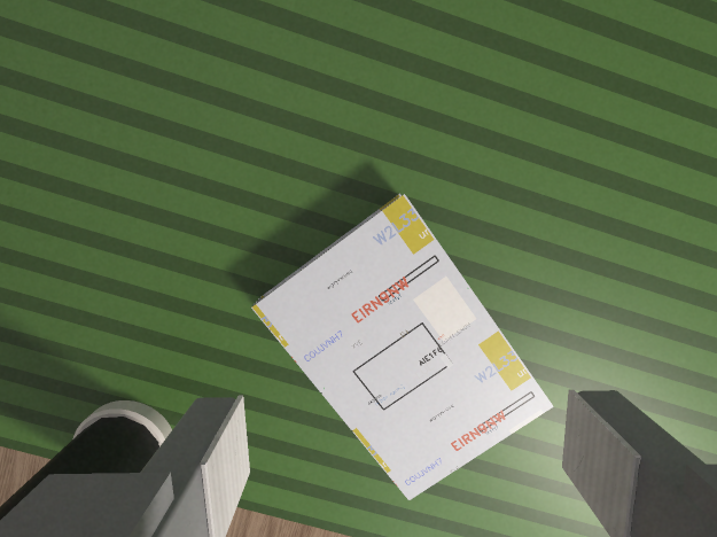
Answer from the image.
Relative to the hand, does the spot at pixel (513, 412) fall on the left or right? right
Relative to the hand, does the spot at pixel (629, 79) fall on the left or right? right
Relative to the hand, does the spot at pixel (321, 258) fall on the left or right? left
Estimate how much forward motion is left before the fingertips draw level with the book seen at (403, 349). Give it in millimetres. 259
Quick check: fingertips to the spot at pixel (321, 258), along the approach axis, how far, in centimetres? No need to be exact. 26
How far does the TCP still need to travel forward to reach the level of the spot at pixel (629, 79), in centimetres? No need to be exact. 30
